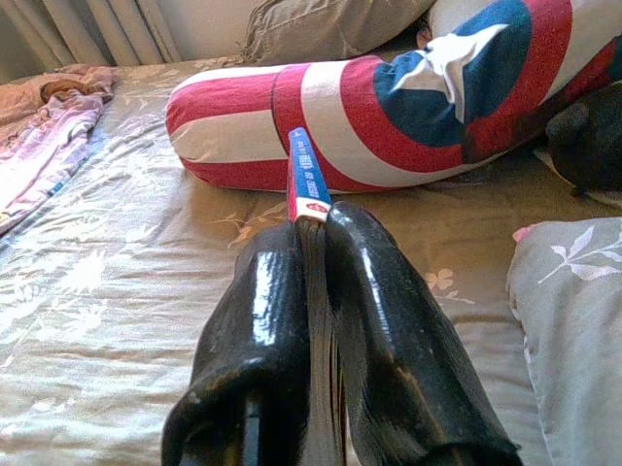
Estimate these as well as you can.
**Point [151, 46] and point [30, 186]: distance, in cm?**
~76.6 cm

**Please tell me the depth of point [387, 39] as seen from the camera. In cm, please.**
106.5 cm, roughly.

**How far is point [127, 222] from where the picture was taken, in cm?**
Roughly 72.1 cm.

